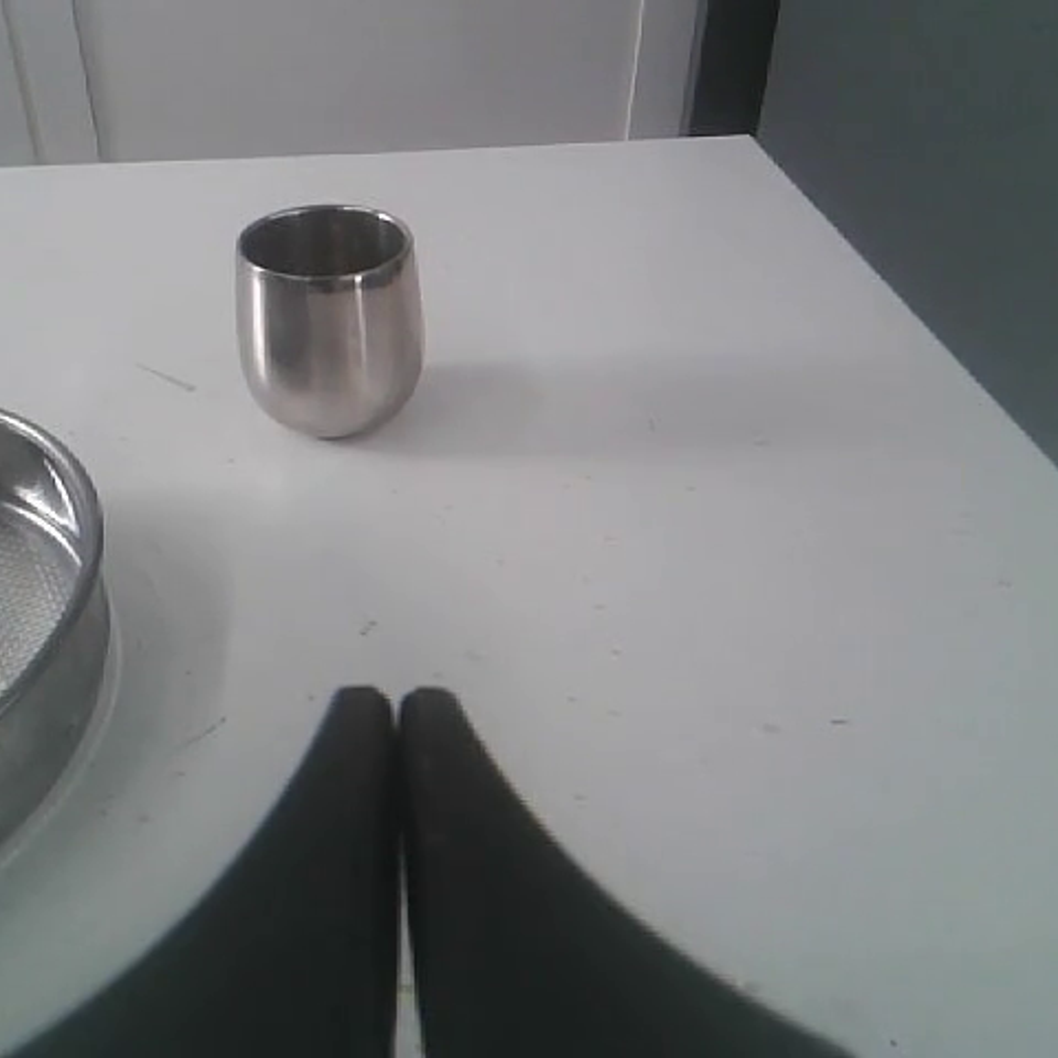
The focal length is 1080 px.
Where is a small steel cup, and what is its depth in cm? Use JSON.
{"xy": [294, 342], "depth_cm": 40.3}
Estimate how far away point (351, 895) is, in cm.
7.9
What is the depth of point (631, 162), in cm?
68.2
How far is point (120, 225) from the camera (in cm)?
62.4
